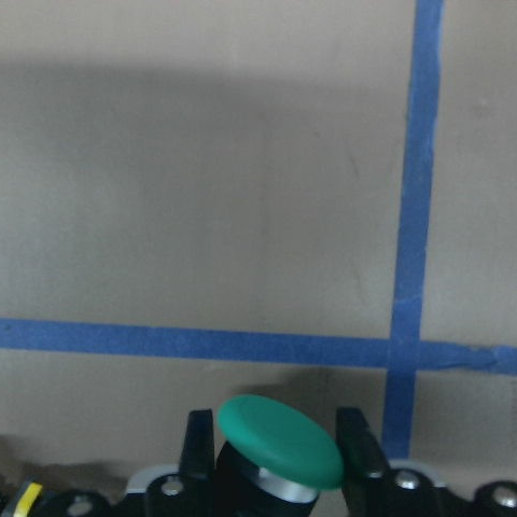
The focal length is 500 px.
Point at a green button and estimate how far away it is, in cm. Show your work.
Pixel: (266, 430)
Edges: (219, 410), (343, 469)
Apparent span = sqrt((343 - 219)**2 + (469 - 410)**2) = 137 px
Physical span ~ 3.8 cm
Depth = focal length * physical span / apparent span = 500 * 3.8 / 137 = 13.9 cm
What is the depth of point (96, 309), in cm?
16.7
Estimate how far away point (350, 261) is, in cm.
16.8
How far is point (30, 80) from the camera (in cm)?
16.4
